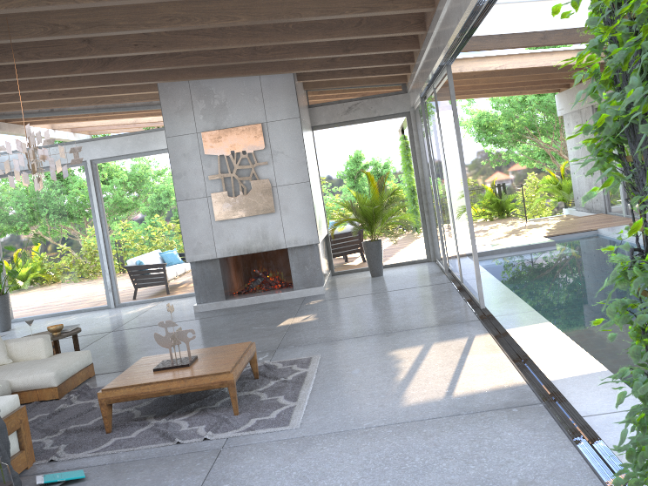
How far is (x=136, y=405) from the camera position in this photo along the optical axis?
6.68 m

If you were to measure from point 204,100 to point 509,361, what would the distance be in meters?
7.02

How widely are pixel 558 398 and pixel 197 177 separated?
772 cm

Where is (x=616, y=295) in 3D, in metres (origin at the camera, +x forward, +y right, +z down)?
(8.47, 3.24, 0.59)

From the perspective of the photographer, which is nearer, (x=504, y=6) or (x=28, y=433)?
(x=28, y=433)

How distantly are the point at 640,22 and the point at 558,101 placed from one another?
61.6 feet

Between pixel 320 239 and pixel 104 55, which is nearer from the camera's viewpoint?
pixel 104 55

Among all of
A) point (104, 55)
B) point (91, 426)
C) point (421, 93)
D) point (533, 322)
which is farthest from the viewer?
point (421, 93)

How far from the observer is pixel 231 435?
214 inches

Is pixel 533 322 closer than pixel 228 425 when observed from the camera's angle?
No

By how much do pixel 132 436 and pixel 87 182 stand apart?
29.4 ft

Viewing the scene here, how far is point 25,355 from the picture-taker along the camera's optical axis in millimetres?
8129

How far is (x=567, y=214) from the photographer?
67.6ft

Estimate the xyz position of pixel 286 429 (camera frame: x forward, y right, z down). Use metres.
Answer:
(5.39, -0.25, 1.29)

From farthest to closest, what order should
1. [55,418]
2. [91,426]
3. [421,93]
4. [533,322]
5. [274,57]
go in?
1. [421,93]
2. [274,57]
3. [533,322]
4. [55,418]
5. [91,426]

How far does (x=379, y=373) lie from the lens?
652 centimetres

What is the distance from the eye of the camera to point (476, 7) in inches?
214

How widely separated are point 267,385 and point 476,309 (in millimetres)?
2912

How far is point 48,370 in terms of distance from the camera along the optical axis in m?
7.44

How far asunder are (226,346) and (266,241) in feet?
16.0

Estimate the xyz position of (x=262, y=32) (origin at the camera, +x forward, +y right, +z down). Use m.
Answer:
(8.52, -0.68, -2.33)

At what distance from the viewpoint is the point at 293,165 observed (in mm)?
11581

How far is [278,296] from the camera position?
11764mm
